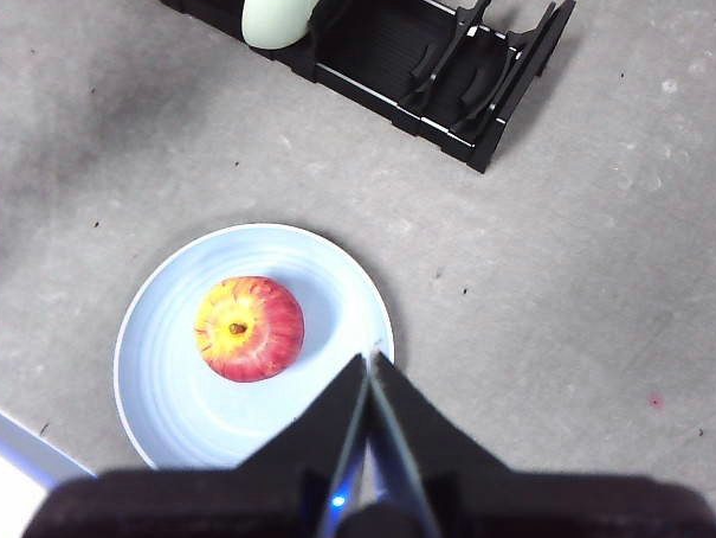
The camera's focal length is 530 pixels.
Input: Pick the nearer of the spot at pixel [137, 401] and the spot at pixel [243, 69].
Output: the spot at pixel [137, 401]
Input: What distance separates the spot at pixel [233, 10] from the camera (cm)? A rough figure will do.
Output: 48 cm
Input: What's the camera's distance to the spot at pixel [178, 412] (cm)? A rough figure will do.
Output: 40 cm
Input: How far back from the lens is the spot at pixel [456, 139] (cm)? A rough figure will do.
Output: 42 cm
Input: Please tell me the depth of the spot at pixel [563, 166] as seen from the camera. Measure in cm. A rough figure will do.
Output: 44 cm
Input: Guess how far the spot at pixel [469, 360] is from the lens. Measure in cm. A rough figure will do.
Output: 40 cm
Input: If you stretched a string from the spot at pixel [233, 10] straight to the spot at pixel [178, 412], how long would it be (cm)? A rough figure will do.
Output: 35 cm
